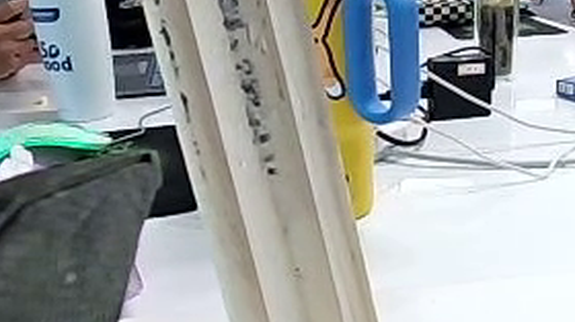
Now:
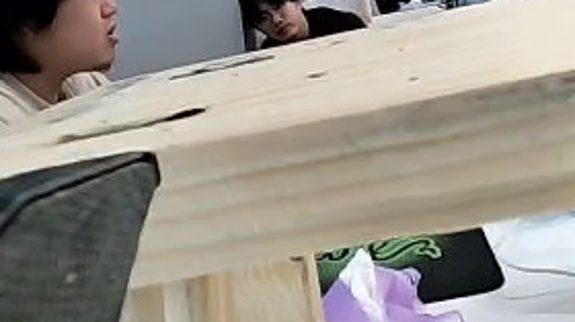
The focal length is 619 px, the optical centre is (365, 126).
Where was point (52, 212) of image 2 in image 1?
on the gripper
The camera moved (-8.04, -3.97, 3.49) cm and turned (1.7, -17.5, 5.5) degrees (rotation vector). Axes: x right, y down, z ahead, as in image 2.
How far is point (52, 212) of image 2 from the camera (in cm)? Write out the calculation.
Match in image 1: it moves with the camera, so can't triangulate
Estimated depth ≈ 7.0 cm
